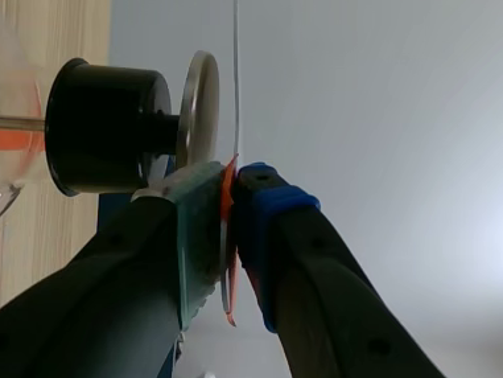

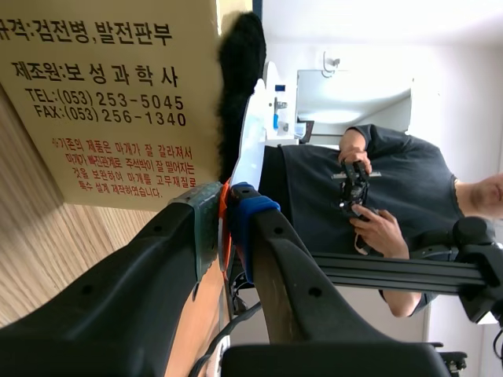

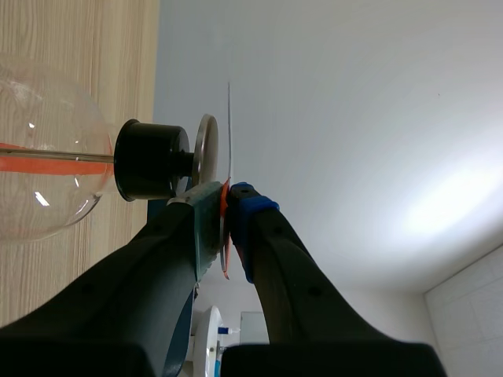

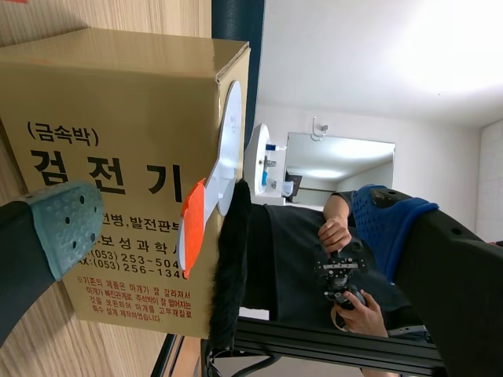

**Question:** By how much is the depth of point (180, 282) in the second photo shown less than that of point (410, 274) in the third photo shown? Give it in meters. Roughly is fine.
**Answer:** 2.2 meters

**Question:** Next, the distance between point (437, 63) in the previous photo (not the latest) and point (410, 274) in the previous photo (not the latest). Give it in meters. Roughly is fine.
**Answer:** 1.8 meters

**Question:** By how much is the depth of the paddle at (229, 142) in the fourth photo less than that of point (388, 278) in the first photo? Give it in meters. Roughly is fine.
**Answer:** 1.9 meters

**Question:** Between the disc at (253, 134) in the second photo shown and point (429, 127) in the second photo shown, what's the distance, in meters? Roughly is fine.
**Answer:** 2.6 meters

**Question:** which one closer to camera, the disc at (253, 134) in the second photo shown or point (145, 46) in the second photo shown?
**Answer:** Point (145, 46) in the second photo shown

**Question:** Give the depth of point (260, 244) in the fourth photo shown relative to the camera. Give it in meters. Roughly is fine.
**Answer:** 1.1 meters

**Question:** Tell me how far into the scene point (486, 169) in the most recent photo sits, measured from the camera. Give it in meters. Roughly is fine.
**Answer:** 2.4 meters

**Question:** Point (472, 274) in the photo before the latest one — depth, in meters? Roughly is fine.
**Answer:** 2.1 meters

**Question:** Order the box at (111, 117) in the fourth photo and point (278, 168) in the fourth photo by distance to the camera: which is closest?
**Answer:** The box at (111, 117) in the fourth photo

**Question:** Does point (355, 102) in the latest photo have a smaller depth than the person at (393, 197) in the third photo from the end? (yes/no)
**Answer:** No

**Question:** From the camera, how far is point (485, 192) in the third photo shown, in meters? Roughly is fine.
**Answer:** 1.5 meters

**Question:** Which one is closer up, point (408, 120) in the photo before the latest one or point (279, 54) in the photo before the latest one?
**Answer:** Point (279, 54) in the photo before the latest one

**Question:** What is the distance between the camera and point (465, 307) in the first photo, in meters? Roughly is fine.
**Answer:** 2.2 meters

